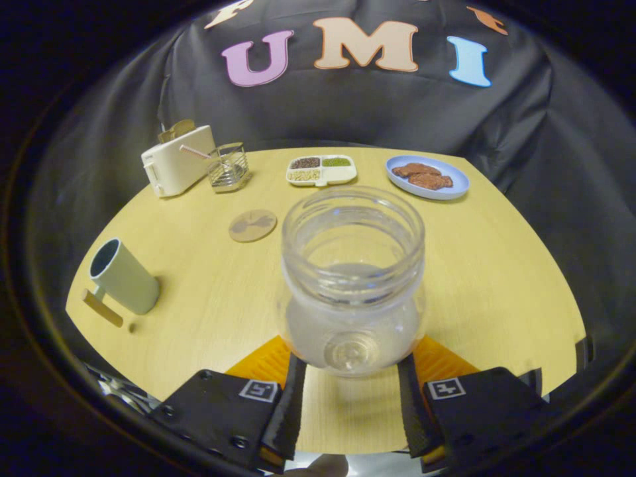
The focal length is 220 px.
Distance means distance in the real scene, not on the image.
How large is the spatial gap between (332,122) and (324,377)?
809 mm

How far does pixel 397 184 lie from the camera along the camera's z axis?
393mm

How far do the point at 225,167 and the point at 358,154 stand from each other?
0.355 metres

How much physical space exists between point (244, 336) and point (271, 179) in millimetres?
380

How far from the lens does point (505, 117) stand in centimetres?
42.7

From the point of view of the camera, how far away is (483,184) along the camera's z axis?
43.0 cm

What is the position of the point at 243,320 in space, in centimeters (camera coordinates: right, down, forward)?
(-8.7, 10.3, 21.9)

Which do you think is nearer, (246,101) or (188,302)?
(188,302)

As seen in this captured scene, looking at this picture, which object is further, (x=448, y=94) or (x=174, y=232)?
(x=448, y=94)

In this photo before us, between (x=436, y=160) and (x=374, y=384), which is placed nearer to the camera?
(x=374, y=384)

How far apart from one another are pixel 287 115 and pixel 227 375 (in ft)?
2.824

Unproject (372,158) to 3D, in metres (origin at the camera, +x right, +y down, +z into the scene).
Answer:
(0.137, -0.246, 0.531)

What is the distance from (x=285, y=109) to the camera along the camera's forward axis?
671 mm

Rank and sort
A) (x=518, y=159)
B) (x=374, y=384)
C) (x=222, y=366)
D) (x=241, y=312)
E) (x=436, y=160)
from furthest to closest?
1. (x=518, y=159)
2. (x=436, y=160)
3. (x=241, y=312)
4. (x=222, y=366)
5. (x=374, y=384)

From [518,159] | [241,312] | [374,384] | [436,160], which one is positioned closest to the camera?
[374,384]

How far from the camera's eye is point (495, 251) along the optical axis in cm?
26.3

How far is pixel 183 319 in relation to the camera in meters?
0.226

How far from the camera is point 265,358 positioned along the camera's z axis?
10.0cm

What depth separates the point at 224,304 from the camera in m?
0.238

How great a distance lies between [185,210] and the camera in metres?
0.430

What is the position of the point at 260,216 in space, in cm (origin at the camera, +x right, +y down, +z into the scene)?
(-9.8, -4.3, 35.9)

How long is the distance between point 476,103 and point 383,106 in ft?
1.090

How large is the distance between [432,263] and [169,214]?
0.544m
